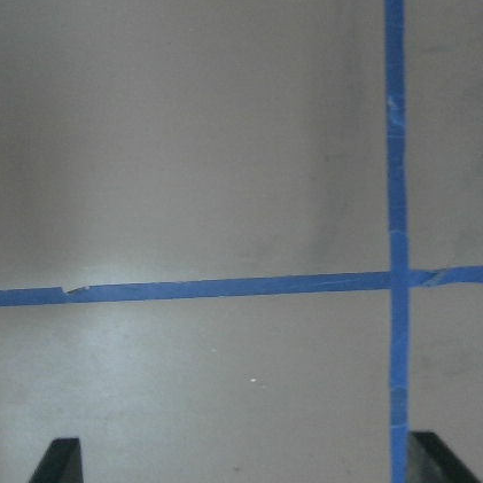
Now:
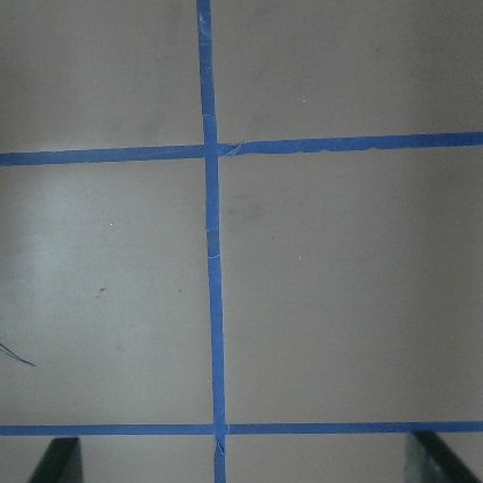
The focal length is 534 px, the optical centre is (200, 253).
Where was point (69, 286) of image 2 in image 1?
[191, 464]
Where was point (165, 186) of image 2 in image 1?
[333, 328]
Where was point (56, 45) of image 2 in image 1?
[187, 142]
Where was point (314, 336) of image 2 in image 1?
out of view
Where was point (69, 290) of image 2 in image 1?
[191, 470]
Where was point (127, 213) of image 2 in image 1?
[278, 366]
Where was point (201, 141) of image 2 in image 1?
[386, 267]
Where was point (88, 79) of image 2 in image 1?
[229, 186]
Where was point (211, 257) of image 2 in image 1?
[397, 427]
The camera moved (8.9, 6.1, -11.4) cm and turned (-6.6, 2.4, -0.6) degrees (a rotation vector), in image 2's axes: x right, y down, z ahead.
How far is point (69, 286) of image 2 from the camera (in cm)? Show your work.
Same point in image 1: (191, 464)
Lens distortion: small
Without the rotation = (191, 464) rotated by (6.6, -2.4, 0.6) degrees = (168, 396)
Disparity in y = 396 - 286 = 110 px
Pixels from centre = 396 - 253 = 143 px
Depth = (focal length * move down - pixels from centre * move ahead) / disparity = (534 * 6.1 - 143 * (-11.4)) / 110 = (3257.4 - (-1630.2)) / 110 = 4887.6 / 110 = 44.4 cm
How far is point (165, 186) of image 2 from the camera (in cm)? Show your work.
Same point in image 1: (333, 328)
Lens distortion: small
Without the rotation = (333, 328) rotated by (6.6, -2.4, 0.6) degrees = (308, 267)
Disparity in x = 308 - 165 = 143 px
Pixels from centre = 308 - 200 = 108 px
Depth = (focal length * move right - pixels from centre * move ahead) / disparity = (534 * 8.9 - 108 * (-11.4)) / 143 = (4752.6 - (-1231.2)) / 143 = 5983.8 / 143 = 41.8 cm
